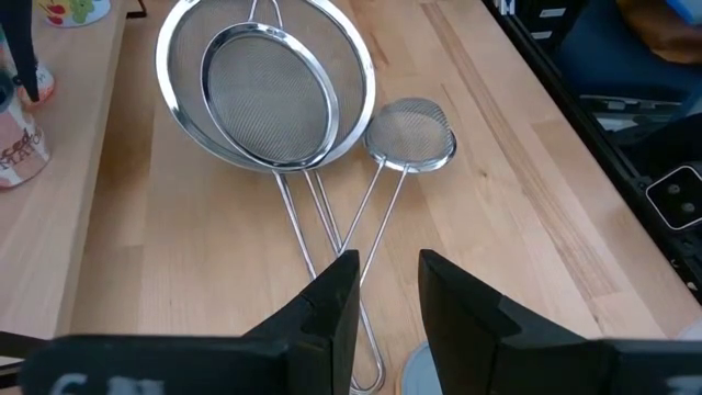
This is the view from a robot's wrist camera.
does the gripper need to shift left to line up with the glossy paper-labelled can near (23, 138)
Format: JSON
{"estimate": true}

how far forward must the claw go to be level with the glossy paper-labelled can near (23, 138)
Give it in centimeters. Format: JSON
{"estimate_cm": 13.5}

